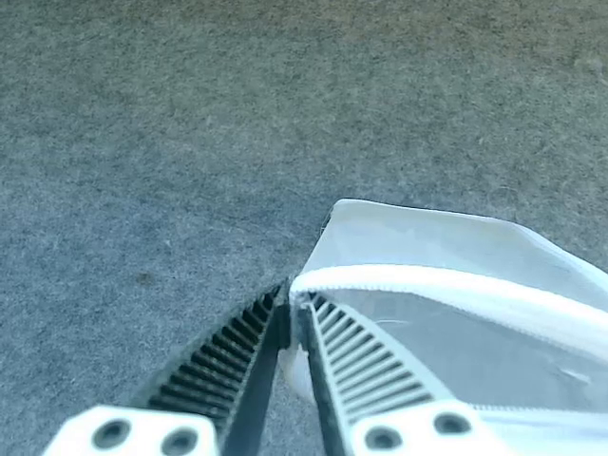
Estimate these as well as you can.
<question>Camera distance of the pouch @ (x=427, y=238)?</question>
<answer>approx. 0.271 metres</answer>
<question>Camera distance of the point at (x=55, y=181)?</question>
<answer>approx. 0.301 metres</answer>
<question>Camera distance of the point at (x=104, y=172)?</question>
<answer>approx. 0.302 metres</answer>
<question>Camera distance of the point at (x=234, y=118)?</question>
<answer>approx. 0.313 metres</answer>
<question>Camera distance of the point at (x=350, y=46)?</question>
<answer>approx. 0.328 metres</answer>
